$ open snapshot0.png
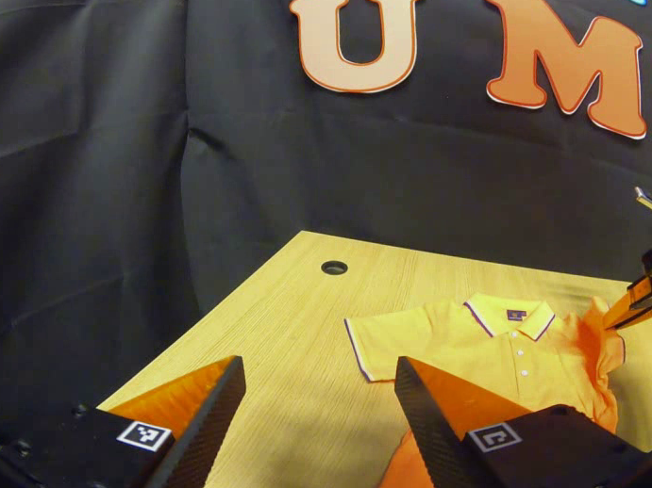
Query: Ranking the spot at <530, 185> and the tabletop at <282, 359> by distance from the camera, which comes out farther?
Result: the spot at <530, 185>
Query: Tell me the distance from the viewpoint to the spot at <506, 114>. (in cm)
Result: around 48 cm
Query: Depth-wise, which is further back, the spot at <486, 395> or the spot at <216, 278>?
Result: the spot at <216, 278>
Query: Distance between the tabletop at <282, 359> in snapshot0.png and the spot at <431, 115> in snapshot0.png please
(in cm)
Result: around 60 cm
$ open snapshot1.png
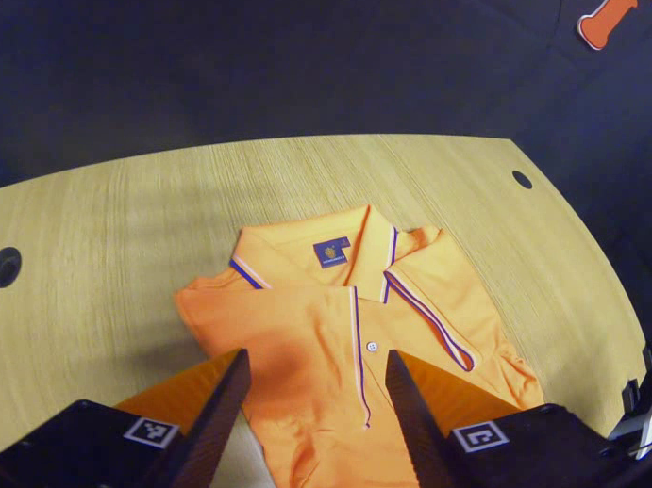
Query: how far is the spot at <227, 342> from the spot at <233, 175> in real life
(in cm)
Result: around 25 cm
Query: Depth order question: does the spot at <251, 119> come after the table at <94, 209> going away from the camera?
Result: yes
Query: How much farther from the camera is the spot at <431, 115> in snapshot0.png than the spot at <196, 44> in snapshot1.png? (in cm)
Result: 33 cm
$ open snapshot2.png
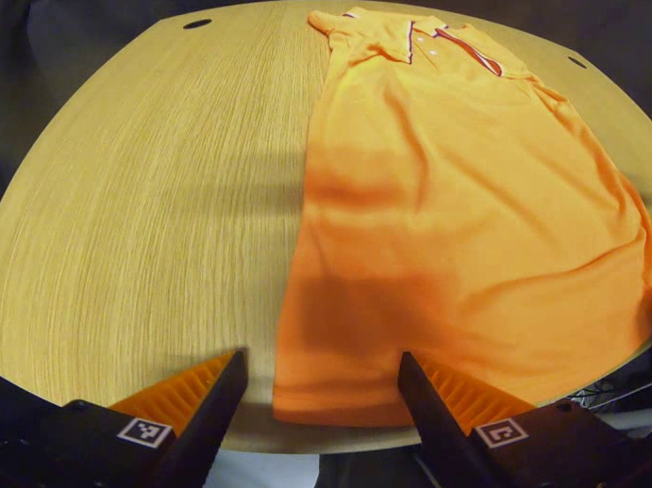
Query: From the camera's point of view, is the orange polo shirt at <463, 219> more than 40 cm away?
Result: no
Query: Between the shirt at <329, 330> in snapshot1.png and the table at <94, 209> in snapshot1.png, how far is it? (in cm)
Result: around 32 cm
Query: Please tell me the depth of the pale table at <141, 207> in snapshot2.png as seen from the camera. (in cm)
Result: around 20 cm
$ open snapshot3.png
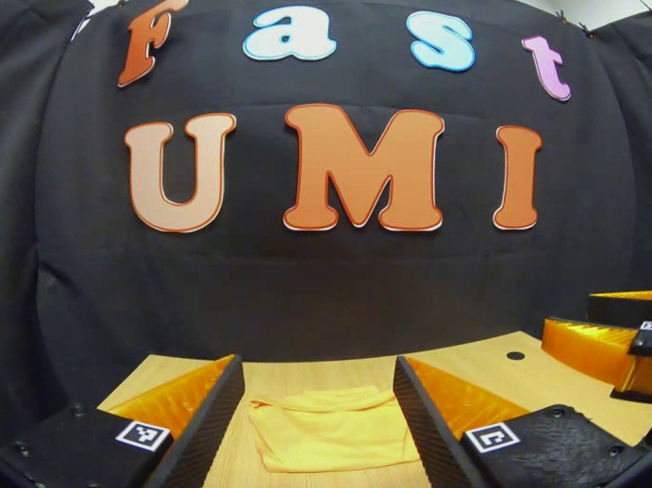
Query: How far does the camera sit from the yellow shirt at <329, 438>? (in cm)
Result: around 44 cm
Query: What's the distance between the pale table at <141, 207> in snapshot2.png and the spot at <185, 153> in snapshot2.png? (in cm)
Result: around 7 cm
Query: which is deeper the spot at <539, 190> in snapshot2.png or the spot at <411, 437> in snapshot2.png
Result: the spot at <539, 190> in snapshot2.png
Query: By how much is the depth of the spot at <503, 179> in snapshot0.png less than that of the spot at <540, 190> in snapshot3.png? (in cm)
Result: 16 cm
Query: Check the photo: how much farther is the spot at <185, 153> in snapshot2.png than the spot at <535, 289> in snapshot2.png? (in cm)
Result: around 6 cm
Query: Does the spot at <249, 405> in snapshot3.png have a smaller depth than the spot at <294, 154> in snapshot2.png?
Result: no
